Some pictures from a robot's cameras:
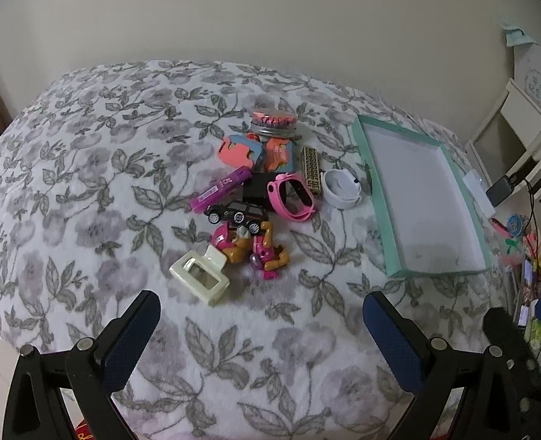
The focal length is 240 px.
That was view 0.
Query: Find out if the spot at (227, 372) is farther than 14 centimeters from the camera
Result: Yes.
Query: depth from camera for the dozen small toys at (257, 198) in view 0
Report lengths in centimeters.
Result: 26.9 centimeters.
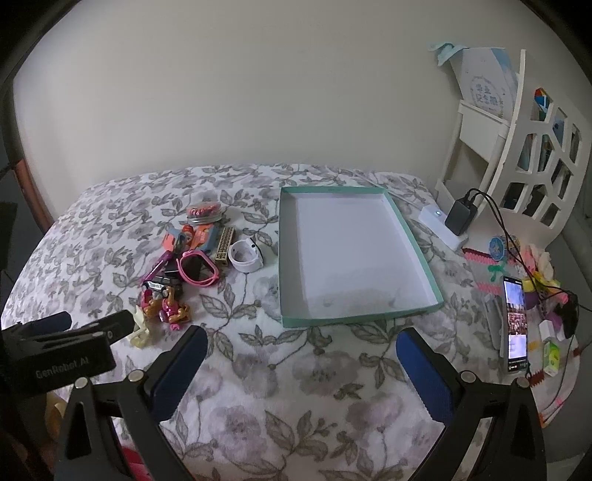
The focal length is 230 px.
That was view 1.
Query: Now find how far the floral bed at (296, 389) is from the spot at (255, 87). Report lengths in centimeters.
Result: 62.9 centimeters.
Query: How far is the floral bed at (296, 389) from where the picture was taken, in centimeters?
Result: 23.0 centimeters.
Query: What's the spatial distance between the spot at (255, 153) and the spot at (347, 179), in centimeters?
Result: 26.3 centimeters.
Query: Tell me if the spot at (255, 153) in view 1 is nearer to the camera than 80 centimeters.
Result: Yes.
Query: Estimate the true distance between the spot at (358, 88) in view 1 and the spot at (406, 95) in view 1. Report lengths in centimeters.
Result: 12.8 centimeters.
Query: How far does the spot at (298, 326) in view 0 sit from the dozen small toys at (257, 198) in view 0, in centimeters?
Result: 14.5 centimeters.
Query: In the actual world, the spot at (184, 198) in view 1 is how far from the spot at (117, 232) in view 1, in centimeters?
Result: 18.8 centimeters.
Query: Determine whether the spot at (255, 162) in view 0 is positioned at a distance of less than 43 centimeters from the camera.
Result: Yes.
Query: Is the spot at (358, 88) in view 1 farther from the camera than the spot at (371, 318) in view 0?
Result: Yes.
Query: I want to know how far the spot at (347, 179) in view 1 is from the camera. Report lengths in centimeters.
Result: 53.4 centimeters.
